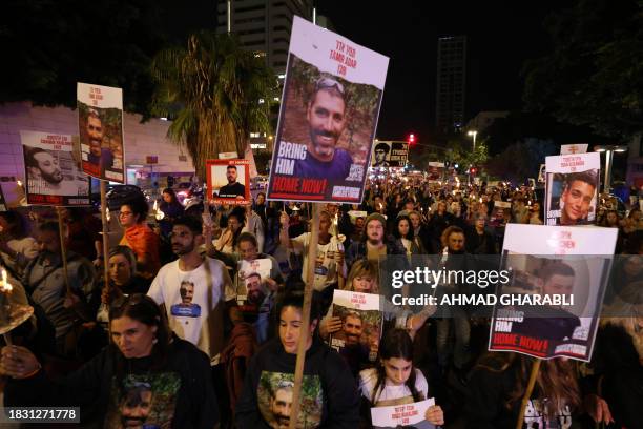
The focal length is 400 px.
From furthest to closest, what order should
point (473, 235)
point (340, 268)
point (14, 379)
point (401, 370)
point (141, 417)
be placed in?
point (473, 235) > point (340, 268) > point (401, 370) > point (141, 417) > point (14, 379)

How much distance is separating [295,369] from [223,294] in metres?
1.57

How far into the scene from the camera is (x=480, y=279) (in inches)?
201

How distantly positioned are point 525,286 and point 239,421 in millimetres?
2146

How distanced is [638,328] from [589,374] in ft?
1.84

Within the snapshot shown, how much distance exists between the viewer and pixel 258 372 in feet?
8.29

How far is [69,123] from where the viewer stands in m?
19.5

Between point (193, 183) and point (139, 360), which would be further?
point (193, 183)

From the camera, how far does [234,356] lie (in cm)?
335

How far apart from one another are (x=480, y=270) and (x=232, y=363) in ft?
10.9

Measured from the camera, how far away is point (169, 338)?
253 cm

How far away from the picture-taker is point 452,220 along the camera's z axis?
891 centimetres

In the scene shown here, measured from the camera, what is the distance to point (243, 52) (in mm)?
13180

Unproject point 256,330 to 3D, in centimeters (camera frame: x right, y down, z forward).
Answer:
(-64, 115, 399)

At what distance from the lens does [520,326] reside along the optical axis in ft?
8.84

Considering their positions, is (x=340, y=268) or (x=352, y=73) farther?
(x=340, y=268)

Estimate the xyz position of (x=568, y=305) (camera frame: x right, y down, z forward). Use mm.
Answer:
(1642, 603, 2688)

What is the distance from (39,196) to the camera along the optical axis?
16.3 ft

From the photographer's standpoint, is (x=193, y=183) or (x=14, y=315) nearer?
(x=14, y=315)

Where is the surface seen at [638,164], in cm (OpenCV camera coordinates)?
(3202, -505, 4094)

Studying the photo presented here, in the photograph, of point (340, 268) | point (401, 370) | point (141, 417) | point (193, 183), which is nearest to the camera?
point (141, 417)

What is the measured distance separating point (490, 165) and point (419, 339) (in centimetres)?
5248

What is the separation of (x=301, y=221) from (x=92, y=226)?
15.8 feet
